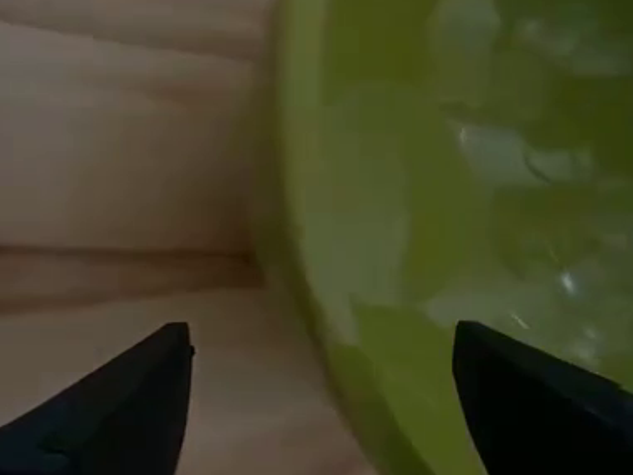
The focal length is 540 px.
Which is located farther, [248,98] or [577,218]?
[577,218]

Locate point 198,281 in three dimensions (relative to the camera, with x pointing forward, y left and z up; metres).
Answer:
(0.155, 0.035, -0.013)

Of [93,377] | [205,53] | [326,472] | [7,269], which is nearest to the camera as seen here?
[93,377]

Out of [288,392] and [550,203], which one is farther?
[550,203]

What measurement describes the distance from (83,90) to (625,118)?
0.583 ft

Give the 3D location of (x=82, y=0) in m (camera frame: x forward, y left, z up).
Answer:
(0.137, 0.061, 0.062)

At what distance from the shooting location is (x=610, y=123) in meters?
0.195

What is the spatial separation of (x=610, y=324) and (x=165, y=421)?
0.519 ft

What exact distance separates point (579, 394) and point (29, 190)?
0.124 m

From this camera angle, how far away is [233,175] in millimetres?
162

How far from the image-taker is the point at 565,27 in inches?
7.23

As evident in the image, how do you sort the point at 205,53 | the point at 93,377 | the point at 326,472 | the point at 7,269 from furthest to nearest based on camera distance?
1. the point at 326,472
2. the point at 205,53
3. the point at 7,269
4. the point at 93,377

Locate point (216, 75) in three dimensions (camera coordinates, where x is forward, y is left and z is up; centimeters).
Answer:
(15.9, 3.0, 4.8)

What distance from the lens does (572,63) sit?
189mm

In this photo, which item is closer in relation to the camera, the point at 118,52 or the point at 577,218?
the point at 118,52

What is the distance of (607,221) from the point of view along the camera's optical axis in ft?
0.639

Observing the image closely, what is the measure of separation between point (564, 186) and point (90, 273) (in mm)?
159

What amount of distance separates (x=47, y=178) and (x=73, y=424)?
0.294 feet

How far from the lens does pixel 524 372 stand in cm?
8.2

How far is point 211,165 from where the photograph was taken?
15.8 cm

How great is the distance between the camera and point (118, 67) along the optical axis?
5.61 inches

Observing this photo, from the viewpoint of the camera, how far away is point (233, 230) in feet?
0.530

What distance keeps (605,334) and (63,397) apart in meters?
0.174
